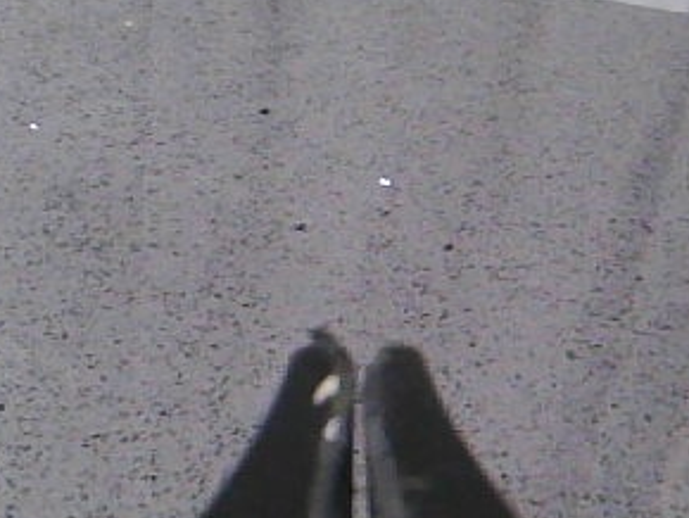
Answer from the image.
How far off is pixel (260, 338) from whoever took this picture?
a) 0.248m
b) 0.416m
=> b
Depth reading at pixel (67, 302)?
a) 0.754m
b) 0.235m
c) 0.421m
=> c
For this photo, is pixel (424, 229) or pixel (200, 70) closer to the camera?
a) pixel (200, 70)
b) pixel (424, 229)
=> b
